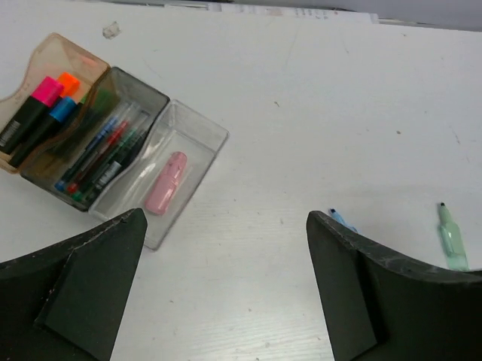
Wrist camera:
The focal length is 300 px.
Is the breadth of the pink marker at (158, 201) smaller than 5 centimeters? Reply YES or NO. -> YES
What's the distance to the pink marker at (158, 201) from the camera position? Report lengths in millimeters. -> 368 millimeters
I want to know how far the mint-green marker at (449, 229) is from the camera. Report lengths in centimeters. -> 42.9 centimeters
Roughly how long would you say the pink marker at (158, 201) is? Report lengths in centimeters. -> 8.7 centimeters
